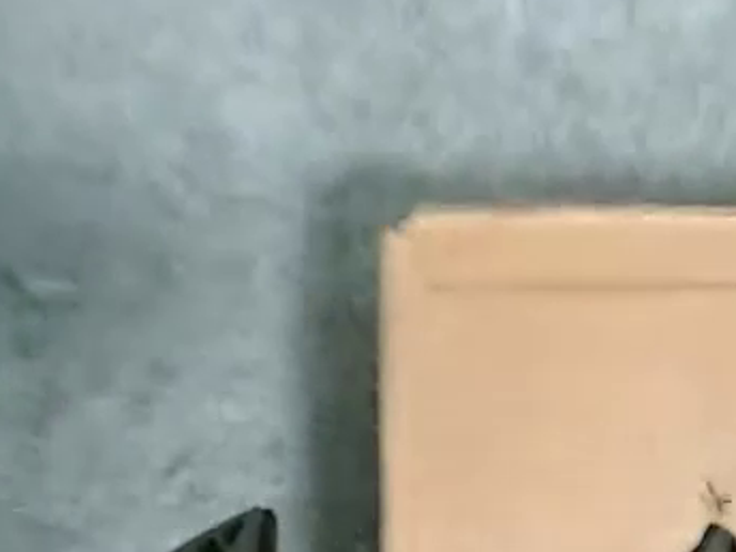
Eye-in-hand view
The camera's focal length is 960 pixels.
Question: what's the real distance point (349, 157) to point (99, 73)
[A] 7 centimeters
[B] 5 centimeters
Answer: [A] 7 centimeters

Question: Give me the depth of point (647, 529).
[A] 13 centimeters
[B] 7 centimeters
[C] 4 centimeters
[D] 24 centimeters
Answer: [D] 24 centimeters

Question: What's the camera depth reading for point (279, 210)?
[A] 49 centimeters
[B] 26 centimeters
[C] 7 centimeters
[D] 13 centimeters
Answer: [B] 26 centimeters

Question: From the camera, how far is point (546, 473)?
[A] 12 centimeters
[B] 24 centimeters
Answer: [B] 24 centimeters

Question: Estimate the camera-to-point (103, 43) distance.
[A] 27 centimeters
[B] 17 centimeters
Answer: [A] 27 centimeters

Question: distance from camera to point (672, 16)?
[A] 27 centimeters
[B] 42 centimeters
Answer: [A] 27 centimeters

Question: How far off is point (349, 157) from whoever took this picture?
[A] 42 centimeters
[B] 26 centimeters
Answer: [B] 26 centimeters

